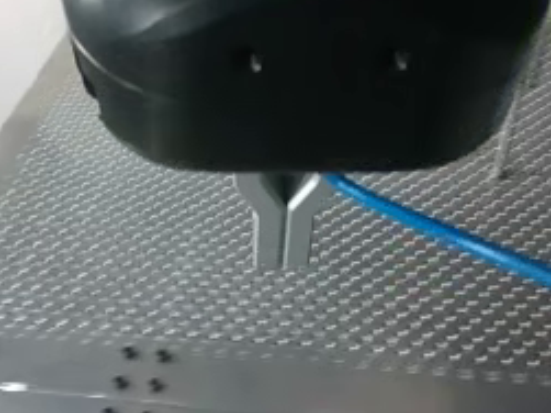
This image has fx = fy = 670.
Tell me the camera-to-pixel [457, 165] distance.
29.4 in
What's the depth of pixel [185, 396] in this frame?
20.7 in
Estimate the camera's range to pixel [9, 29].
64.9 in
